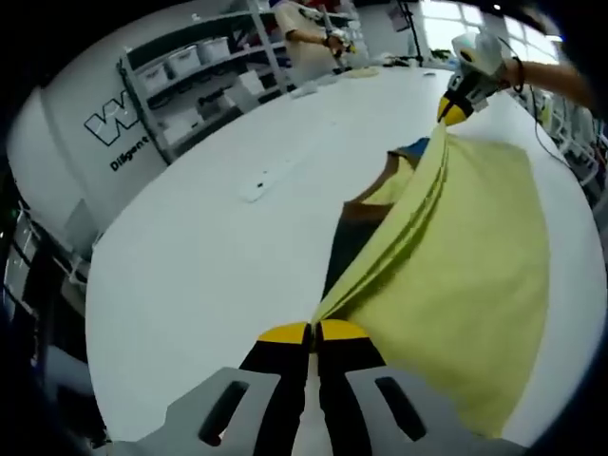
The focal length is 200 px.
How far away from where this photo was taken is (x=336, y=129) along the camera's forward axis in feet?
1.191

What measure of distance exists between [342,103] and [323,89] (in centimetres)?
35.1

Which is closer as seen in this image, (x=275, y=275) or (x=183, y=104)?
(x=275, y=275)

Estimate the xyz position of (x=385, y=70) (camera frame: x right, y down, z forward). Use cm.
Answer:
(54.1, -110.0, 102.3)

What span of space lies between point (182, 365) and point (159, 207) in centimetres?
37.9

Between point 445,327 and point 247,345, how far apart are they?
146mm

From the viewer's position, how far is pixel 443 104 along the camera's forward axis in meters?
0.229

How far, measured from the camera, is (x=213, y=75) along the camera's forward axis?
5.927 feet

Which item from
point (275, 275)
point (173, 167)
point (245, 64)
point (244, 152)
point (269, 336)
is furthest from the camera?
point (245, 64)

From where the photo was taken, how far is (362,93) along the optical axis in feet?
1.826

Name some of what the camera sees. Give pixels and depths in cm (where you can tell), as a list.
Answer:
- white table (209,266): 20.5 cm
- strip (261,182): 29.3 cm
- yellow garment (466,256): 12.1 cm
- cable (553,153)
- person (310,38)
- brown collar (366,203): 19.8 cm

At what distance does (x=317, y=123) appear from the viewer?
0.417 m

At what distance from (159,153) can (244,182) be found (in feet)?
7.279

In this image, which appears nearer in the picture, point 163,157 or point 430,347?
point 430,347

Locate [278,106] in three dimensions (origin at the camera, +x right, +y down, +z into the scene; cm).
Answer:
(-11.5, -47.2, 68.5)

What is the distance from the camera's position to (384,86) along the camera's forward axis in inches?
23.74

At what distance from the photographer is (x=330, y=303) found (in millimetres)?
119

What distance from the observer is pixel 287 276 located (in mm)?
172
